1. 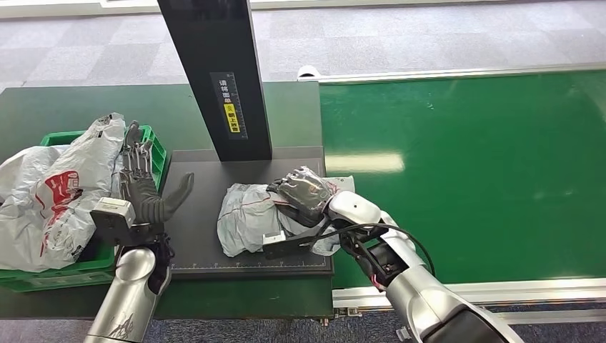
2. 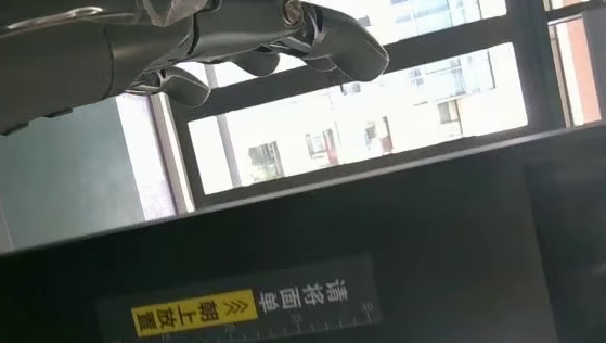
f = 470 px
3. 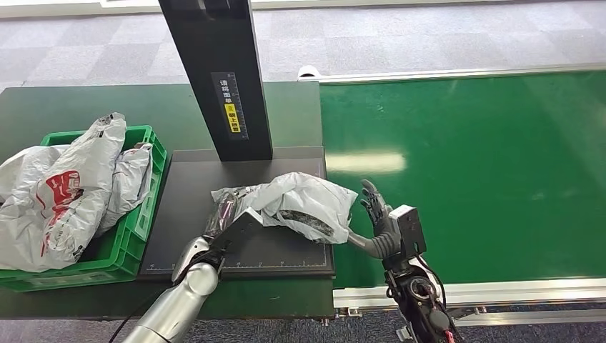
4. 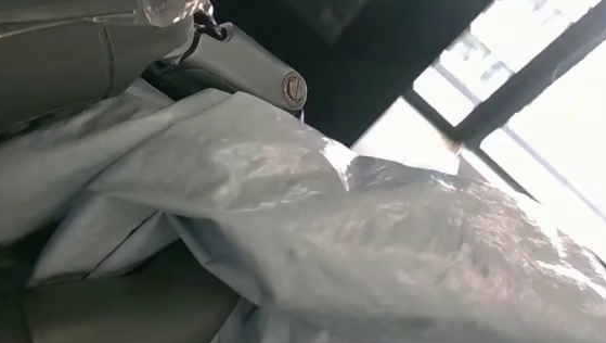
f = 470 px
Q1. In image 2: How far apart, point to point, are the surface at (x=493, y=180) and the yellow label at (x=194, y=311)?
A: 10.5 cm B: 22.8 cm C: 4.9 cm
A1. B

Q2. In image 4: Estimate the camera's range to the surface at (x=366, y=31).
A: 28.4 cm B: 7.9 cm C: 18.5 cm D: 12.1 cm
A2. A

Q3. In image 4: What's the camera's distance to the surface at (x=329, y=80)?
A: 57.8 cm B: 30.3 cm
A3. B

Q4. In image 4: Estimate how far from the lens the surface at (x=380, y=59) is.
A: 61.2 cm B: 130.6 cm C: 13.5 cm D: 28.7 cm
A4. D

